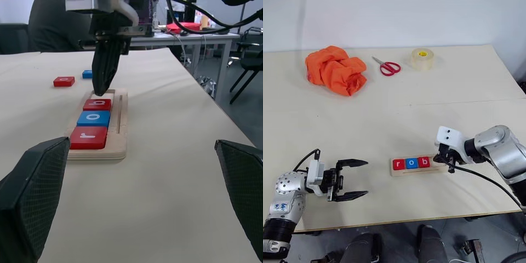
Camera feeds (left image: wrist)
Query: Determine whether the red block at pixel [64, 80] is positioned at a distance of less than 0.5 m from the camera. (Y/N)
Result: Y
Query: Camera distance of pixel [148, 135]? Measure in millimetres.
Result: 220 mm
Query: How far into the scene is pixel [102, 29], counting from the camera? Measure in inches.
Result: 9.8 in
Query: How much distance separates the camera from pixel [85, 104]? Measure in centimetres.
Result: 25.9 cm
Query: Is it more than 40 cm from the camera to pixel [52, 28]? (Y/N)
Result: Y
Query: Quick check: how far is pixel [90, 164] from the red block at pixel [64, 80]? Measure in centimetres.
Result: 22.6 cm
